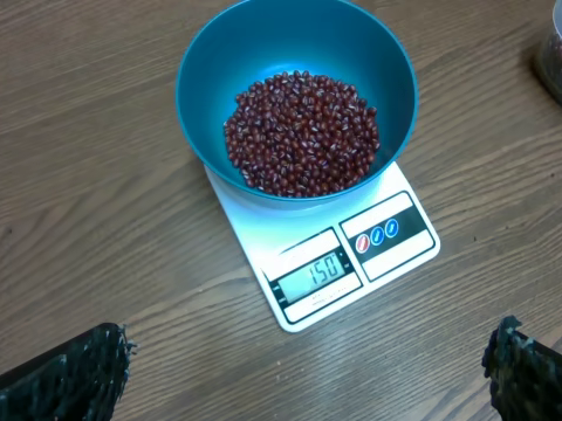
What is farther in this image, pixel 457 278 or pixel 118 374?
pixel 457 278

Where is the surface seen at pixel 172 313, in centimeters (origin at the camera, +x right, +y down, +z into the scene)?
(-8.9, 8.6, 32.5)

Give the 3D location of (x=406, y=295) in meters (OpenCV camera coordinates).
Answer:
(0.110, 0.074, 0.321)

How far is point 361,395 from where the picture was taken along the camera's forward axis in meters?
0.300

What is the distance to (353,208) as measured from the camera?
32.3 centimetres

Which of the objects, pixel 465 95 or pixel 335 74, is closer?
pixel 335 74

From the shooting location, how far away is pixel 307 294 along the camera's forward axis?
0.309 m

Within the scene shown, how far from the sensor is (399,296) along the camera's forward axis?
0.321m

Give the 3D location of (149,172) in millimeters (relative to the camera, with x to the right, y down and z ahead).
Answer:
(-121, -35, 365)

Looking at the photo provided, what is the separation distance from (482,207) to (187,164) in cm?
28.1

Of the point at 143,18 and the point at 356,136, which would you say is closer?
the point at 356,136

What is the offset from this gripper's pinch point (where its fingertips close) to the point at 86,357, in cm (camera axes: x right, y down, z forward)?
(-4.8, -0.3, -1.1)

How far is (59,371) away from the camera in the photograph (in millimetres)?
76

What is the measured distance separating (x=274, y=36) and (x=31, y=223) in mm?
269

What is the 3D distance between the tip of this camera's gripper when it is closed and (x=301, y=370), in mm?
233

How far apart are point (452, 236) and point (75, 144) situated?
0.364m

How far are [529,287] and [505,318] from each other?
0.038m

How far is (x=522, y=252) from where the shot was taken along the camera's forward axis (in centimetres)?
32.9

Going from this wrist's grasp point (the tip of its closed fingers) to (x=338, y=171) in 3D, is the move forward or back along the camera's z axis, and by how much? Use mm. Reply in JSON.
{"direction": "forward", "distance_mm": 197}

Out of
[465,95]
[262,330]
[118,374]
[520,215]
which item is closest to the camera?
[118,374]

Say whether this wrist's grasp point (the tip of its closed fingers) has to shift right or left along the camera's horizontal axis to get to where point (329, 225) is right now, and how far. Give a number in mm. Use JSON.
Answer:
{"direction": "right", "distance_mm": 34}

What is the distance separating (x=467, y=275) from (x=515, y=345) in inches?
10.55

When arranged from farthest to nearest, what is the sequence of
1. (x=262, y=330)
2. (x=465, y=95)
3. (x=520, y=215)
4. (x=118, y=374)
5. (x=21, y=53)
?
(x=21, y=53)
(x=465, y=95)
(x=520, y=215)
(x=262, y=330)
(x=118, y=374)

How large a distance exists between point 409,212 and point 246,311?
0.535 feet

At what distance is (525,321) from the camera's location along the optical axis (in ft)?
1.021

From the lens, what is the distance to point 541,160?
0.355m

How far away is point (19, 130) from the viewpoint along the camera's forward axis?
38.4 cm
